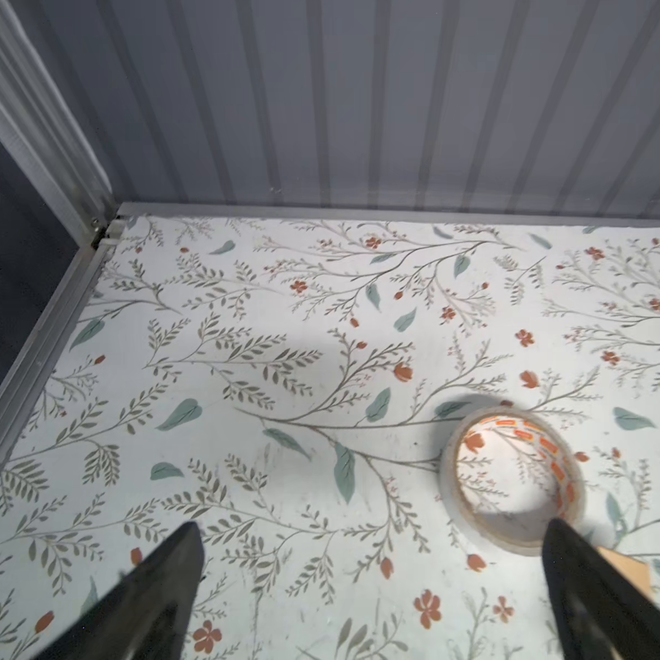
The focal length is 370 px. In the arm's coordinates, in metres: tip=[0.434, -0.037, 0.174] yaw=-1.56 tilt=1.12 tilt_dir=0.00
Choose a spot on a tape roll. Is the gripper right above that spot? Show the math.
Tape roll: pixel (509, 473)
Going straight down, the gripper lands at: (363, 598)
Gap right in the picture ≈ 0.105 m
Gap up in the picture ≈ 0.070 m
Picture right, in the arm's axes = (cos(yaw), sin(yaw)) = (cos(-1.56), sin(-1.56)) = (0.011, -1.000)
Picture up, in the arm's axes = (-sin(yaw), cos(yaw)) = (1.000, 0.011)
Move = gap right × picture right + gap up × picture up = 0.105 × (0.011, -1.000) + 0.070 × (1.000, 0.011) = (0.071, -0.104) m
Goal = tip + move = (0.434, -0.037) + (0.071, -0.104) = (0.505, -0.141) m
Distance to move = √(0.071² + (-0.104)²) = 0.126 m
Lined up (within 0.02 m)? 0.126 ≥ 0.02, so no
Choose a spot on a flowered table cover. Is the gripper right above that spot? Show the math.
Flowered table cover: pixel (281, 356)
Going straight down, the gripper lands at: (363, 598)
Gap right in the picture ≈ -0.069 m
Gap up in the picture ≈ 0.159 m
Picture right, in the arm's axes = (cos(yaw), sin(yaw)) = (cos(-1.56), sin(-1.56)) = (0.011, -1.000)
Picture up, in the arm's axes = (-sin(yaw), cos(yaw)) = (1.000, 0.011)
Move = gap right × picture right + gap up × picture up = -0.069 × (0.011, -1.000) + 0.159 × (1.000, 0.011) = (0.158, 0.071) m
Goal = tip + move = (0.434, -0.037) + (0.158, 0.071) = (0.592, 0.034) m
Distance to move = √(0.158² + 0.071²) = 0.173 m
Lined up (within 0.02 m)? 0.173 ≥ 0.02, so no
